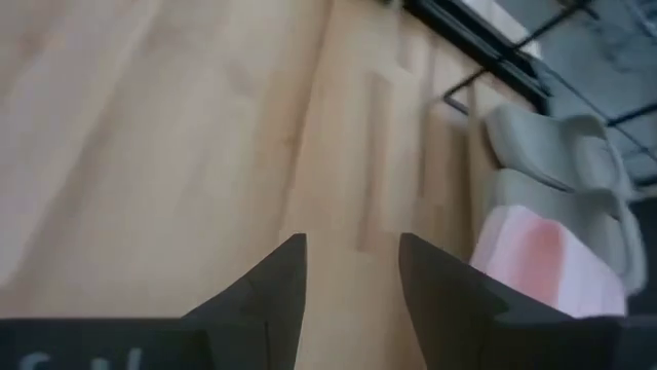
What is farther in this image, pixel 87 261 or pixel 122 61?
pixel 122 61

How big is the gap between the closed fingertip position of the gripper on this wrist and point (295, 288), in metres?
0.035

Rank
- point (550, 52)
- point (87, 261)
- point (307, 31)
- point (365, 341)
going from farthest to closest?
point (550, 52) > point (307, 31) > point (365, 341) > point (87, 261)

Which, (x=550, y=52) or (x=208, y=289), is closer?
(x=208, y=289)

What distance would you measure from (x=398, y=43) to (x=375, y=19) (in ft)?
0.134

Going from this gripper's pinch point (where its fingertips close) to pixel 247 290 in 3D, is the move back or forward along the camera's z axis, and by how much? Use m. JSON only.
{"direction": "back", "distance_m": 0.042}

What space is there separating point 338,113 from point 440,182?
0.466 feet

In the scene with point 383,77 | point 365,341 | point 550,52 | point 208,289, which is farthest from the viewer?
point 550,52

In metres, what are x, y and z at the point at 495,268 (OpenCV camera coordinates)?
(0.120, 0.058, 0.236)

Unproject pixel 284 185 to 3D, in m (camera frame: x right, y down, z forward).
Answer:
(-0.034, -0.001, 0.270)

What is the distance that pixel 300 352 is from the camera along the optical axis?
23.7 centimetres

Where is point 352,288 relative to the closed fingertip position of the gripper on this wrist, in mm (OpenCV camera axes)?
(11, 65, 165)

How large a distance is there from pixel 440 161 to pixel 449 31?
8.08 inches

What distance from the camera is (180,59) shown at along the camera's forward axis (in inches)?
10.09

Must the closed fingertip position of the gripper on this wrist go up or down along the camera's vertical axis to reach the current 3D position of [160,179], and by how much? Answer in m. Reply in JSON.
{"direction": "up", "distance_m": 0.024}

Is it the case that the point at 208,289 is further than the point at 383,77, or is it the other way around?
the point at 383,77

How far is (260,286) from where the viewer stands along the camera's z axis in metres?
0.069

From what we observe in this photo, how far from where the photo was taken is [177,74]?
0.252m

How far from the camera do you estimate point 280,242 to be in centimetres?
25.4

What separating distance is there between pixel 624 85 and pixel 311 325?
15.728ft

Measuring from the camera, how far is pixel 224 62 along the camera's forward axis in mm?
276

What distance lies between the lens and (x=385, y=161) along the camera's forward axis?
33.6cm

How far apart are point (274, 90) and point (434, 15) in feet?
0.928

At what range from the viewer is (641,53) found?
3.768 meters

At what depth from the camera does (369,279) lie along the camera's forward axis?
285mm

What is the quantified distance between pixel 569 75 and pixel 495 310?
12.323 ft

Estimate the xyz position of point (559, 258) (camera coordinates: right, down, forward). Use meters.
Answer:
(0.172, 0.052, 0.242)
